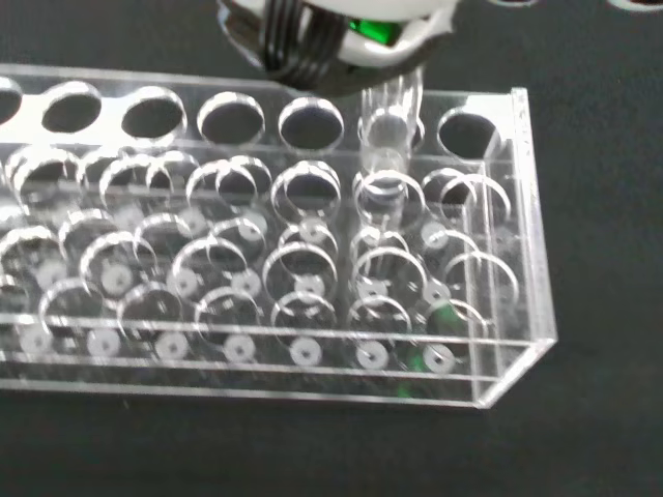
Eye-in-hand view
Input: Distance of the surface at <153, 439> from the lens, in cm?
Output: 21.8 cm
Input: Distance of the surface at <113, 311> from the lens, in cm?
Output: 23.6 cm
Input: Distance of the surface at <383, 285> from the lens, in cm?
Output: 24.5 cm
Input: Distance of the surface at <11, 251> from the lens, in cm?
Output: 24.5 cm
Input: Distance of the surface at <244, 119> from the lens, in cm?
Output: 27.8 cm
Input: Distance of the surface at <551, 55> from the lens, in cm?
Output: 30.3 cm
